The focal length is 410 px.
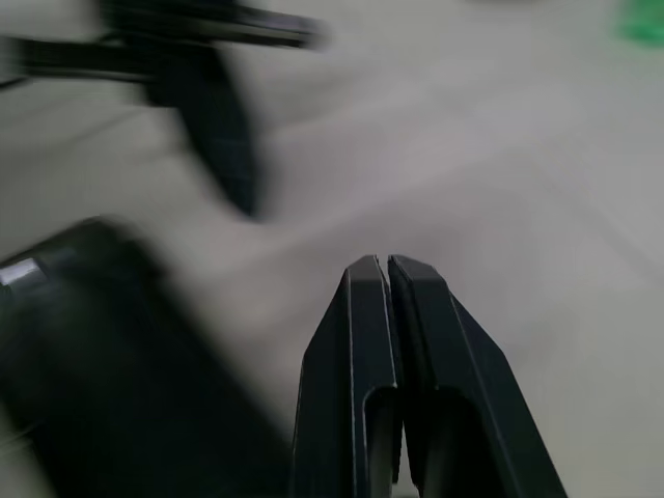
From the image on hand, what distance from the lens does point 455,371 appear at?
0.060 meters

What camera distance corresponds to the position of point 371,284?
7.8 cm

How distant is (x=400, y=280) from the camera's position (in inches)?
3.10

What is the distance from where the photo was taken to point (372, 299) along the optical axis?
7.4cm

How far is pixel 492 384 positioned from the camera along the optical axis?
0.061 metres

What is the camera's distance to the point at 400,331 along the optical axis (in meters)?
0.072

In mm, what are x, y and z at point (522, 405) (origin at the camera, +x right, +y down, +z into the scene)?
(29, 23, 60)

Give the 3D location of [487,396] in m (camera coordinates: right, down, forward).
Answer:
(0.023, 0.021, 0.059)

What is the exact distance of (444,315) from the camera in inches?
2.69

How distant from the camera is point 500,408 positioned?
5.8 cm

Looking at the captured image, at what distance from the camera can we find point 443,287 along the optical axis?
0.244ft
